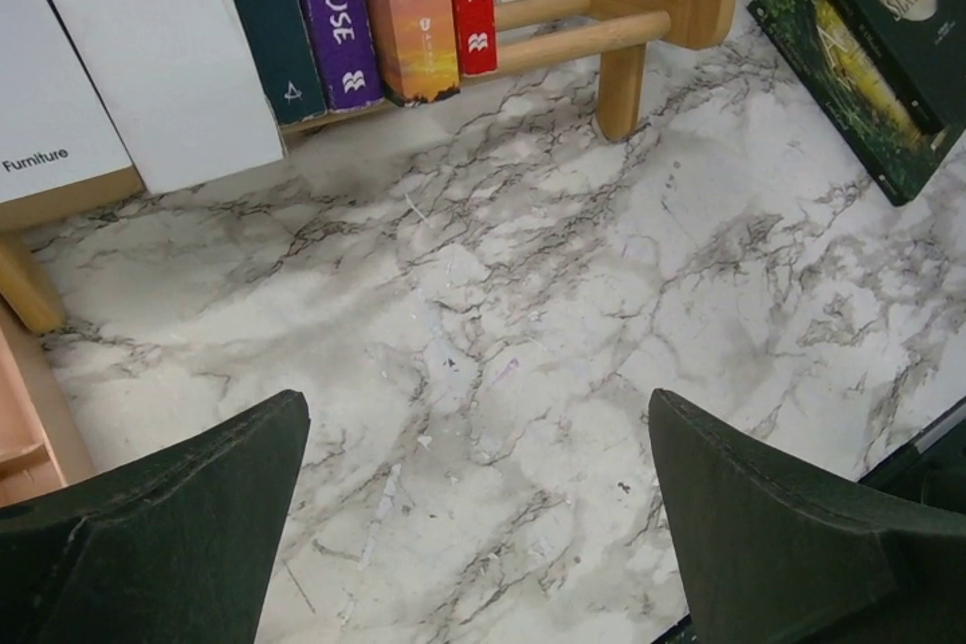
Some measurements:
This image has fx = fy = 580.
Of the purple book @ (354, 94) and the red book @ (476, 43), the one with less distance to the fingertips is the purple book.
